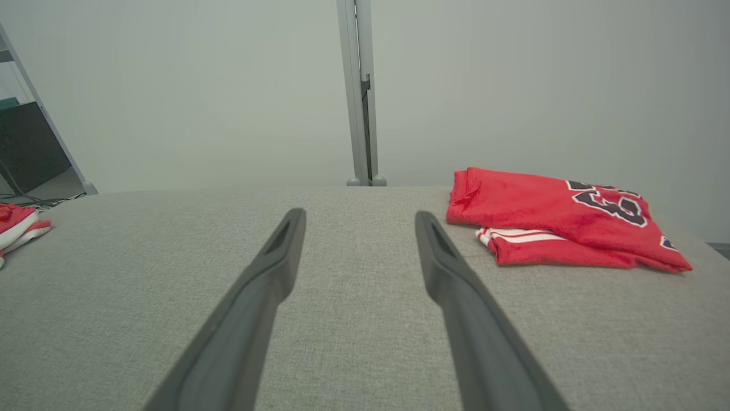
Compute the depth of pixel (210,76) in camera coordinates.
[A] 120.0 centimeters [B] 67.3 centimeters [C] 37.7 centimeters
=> [B]
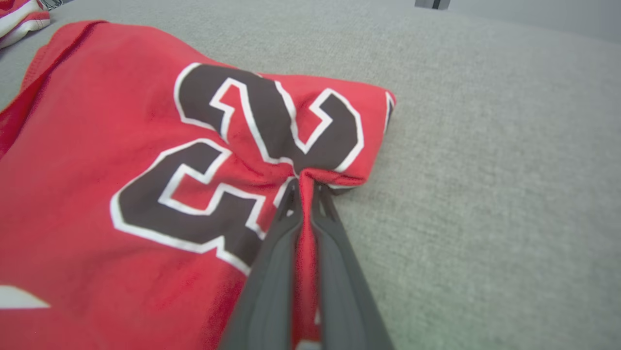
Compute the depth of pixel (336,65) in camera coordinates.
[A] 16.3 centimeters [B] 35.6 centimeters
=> [A]
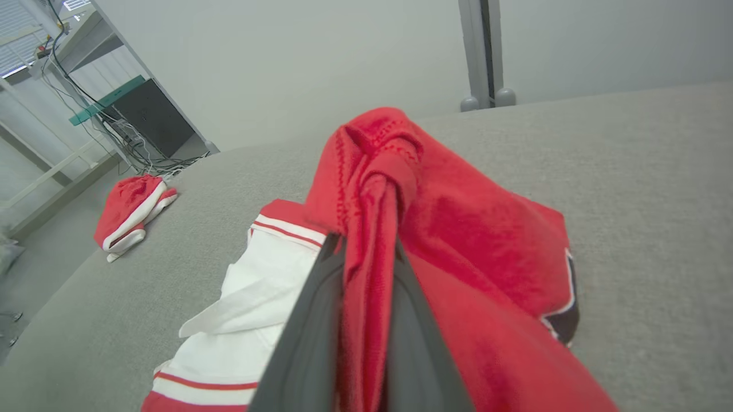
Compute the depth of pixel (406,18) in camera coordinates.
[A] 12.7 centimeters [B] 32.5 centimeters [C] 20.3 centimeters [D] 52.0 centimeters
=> [D]
